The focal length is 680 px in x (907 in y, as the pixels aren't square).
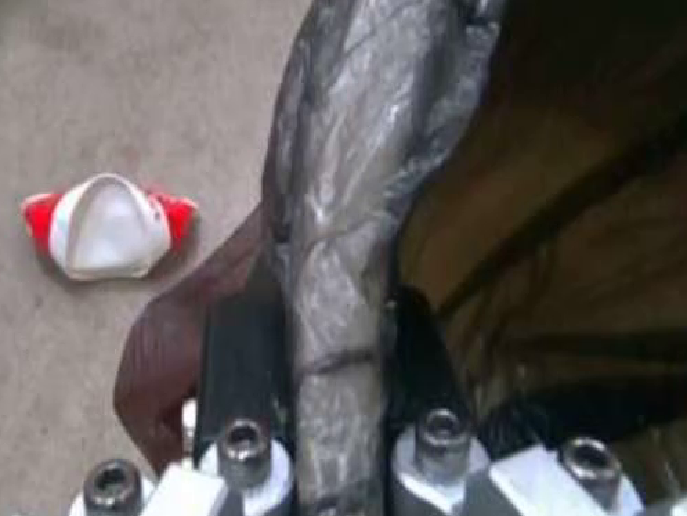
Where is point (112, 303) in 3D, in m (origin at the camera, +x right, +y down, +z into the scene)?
(-0.201, 0.030, 0.573)

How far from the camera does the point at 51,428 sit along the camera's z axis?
1.624 ft

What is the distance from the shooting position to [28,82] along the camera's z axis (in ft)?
2.42

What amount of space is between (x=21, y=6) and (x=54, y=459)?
53.4cm

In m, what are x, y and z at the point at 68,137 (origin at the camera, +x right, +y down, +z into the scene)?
(-0.294, -0.096, 0.695)

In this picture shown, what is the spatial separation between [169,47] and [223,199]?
0.23m

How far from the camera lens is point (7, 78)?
2.405ft

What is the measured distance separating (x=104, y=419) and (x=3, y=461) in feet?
0.25

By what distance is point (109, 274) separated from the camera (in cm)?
57.4

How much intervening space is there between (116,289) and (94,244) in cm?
4.0

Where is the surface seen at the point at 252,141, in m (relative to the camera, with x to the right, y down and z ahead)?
(-0.102, -0.096, 0.746)

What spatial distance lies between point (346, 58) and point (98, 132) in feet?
2.11

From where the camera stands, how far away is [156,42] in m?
0.83

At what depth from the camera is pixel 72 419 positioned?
0.50 meters

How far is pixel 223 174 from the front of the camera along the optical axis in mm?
703

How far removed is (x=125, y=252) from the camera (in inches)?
22.27

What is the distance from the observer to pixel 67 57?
77.7cm
